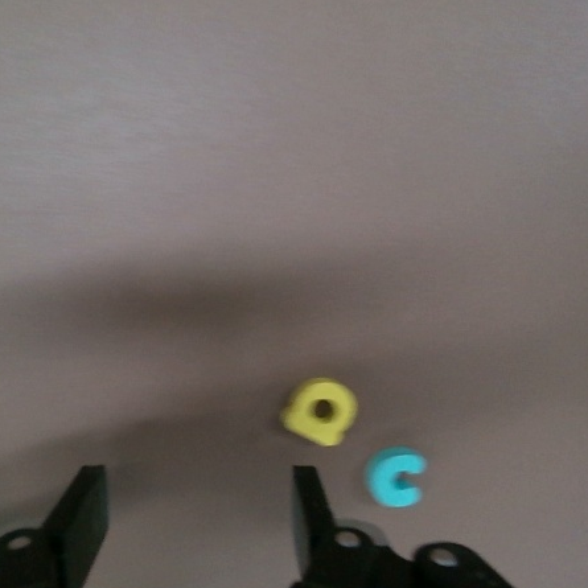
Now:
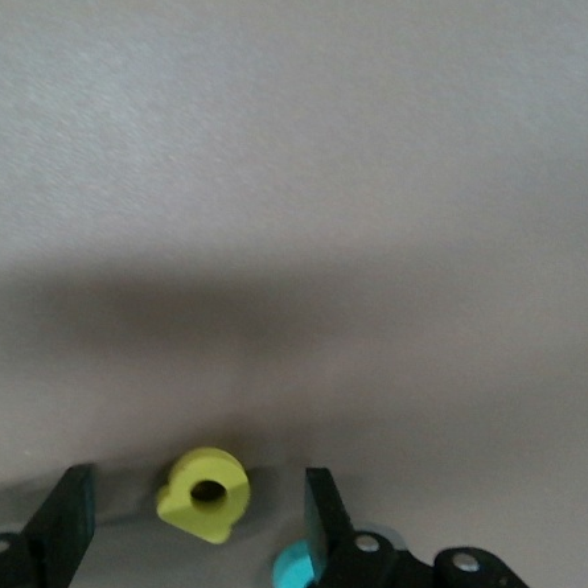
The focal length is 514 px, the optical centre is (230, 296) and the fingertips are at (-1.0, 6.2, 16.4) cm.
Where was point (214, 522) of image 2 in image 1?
[326, 430]
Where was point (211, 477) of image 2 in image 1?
[324, 397]
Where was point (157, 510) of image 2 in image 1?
[283, 424]
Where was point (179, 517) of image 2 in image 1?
[300, 427]
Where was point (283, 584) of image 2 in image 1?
[376, 481]
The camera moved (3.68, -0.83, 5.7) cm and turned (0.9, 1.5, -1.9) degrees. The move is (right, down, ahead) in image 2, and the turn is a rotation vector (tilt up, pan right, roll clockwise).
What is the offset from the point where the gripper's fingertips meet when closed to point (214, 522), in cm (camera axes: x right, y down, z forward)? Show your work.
In image 1: (326, 430)
Lens distortion: small
Without the rotation = (326, 430) rotated by (-0.9, -1.5, 1.9) degrees = (308, 441)
Disparity in x = 308 - 214 = 94 px
Pixels from centre = 308 - 230 = 78 px
Depth = (focal length × move right - pixels from centre × move ahead) / disparity = (514 × 3.68 - 78 × 5.7) / 94 = (1891.52 - 444.6) / 94 = 1446.92 / 94 = 15.4 cm
Right of the camera = (x - centre x) × depth / focal length = (214 - 230) × 15.4 / 514 = -0.5 cm
Down from the camera = (y - centre y) × depth / focal length = (522 - 296) × 15.4 / 514 = 6.8 cm
Offset = (right, down, depth) - fingertips = (-0.5, 6.8, 15.4) - (-1.0, 6.2, 16.4) = (0.5, 0.6, -1.0) cm
Between the fingers? yes
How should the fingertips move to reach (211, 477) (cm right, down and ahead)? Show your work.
In image 1: (324, 397)
Lens distortion: small
Without the rotation = (324, 397) rotated by (-0.9, -1.5, 1.9) degrees = (307, 408)
Disparity in x = 307 - 211 = 96 px
Pixels from centre = 307 - 230 = 77 px
Depth = (focal length × move right - pixels from centre × move ahead) / disparity = (514 × 3.68 - 77 × 5.7) / 96 = (1891.52 - 438.9) / 96 = 1452.62 / 96 = 15.1 cm
Right of the camera = (x - centre x) × depth / focal length = (211 - 230) × 15.1 / 514 = -0.6 cm
Down from the camera = (y - centre y) × depth / focal length = (477 - 296) × 15.1 / 514 = 5.3 cm
Offset = (right, down, depth) - fingertips = (-0.6, 5.3, 15.1) - (-1.0, 6.2, 16.4) = (0.4, -0.9, -1.3) cm
Between the fingers? yes
